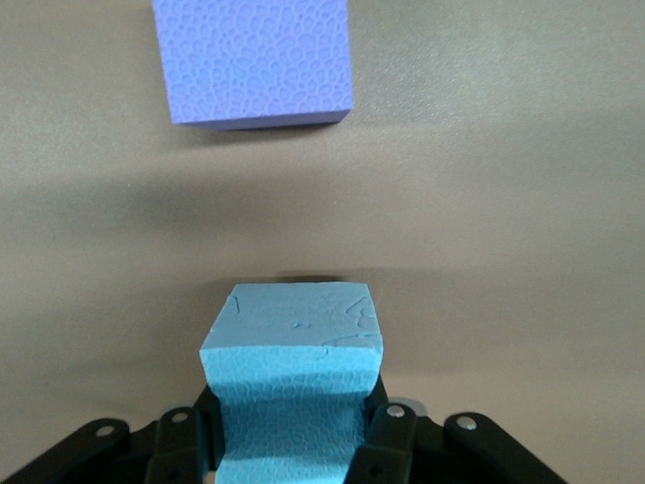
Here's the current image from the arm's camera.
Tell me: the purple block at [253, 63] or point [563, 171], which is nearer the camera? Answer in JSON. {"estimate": "purple block at [253, 63]"}
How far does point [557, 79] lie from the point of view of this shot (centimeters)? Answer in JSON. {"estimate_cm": 17.7}
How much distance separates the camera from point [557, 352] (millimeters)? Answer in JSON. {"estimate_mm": 211}
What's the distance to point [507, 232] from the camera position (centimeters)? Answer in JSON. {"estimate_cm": 19.4}
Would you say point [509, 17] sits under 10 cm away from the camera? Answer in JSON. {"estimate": false}
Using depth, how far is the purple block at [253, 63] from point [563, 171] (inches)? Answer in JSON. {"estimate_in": 6.1}
